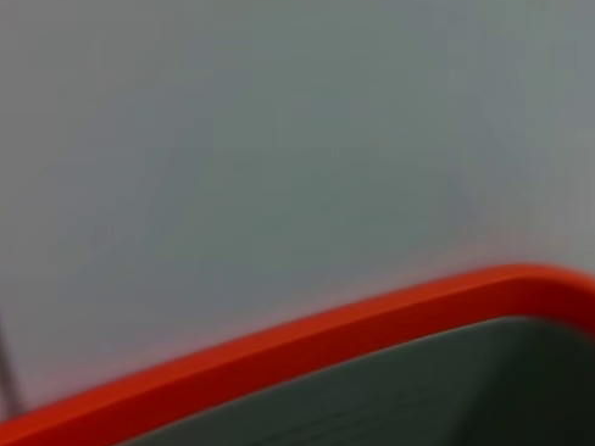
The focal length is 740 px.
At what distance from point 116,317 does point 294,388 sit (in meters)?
0.081

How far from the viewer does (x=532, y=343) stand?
334mm

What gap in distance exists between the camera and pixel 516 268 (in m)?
0.326

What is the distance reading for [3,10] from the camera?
185 millimetres

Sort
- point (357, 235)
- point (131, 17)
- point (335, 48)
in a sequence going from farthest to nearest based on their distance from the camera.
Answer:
point (357, 235) → point (335, 48) → point (131, 17)

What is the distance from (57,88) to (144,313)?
0.286 ft

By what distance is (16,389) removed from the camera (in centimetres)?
24.5

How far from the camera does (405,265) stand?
0.305 metres

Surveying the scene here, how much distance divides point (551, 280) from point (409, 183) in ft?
0.281

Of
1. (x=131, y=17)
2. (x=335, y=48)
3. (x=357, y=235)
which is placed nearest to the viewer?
(x=131, y=17)

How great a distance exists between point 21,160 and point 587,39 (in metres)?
0.213

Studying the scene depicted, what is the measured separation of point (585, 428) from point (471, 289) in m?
0.088

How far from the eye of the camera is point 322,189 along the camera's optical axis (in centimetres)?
26.5

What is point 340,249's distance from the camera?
0.284m

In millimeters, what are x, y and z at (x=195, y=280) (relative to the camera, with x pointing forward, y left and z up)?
(258, 35, -20)

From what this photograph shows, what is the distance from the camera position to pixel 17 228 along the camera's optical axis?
8.53 inches

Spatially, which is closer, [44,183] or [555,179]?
[44,183]

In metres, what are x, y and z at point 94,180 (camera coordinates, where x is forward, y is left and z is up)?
(0.221, 0.061, 0.013)

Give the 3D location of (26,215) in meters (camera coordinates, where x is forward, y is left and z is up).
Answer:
(0.216, 0.079, 0.002)

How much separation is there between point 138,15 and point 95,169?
47mm

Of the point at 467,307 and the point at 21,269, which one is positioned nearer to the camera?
the point at 21,269

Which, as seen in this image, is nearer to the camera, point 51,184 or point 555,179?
point 51,184

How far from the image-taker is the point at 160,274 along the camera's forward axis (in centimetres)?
25.0
